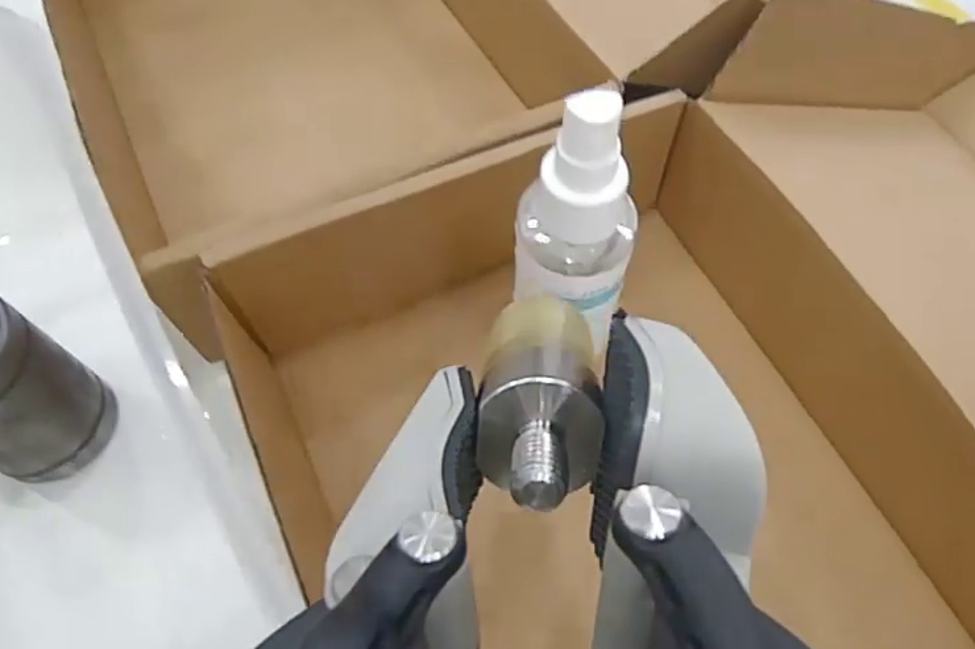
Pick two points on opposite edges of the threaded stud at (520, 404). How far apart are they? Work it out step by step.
Actual size ≈ 2.2 cm
Edges: (478, 404), (597, 404)
Size in pixels = 597 - 478 = 119 px
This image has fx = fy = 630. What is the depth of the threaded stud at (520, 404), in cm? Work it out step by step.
Depth = focal length · actual size / size in pixels = 630 · 2.2 / 119 = 11.6 cm
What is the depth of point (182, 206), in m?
0.31
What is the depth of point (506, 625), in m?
0.23
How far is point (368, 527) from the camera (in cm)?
9.3
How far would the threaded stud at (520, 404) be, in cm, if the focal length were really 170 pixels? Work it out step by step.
Depth = focal length · actual size / size in pixels = 170 · 2.2 / 119 = 3.1 cm
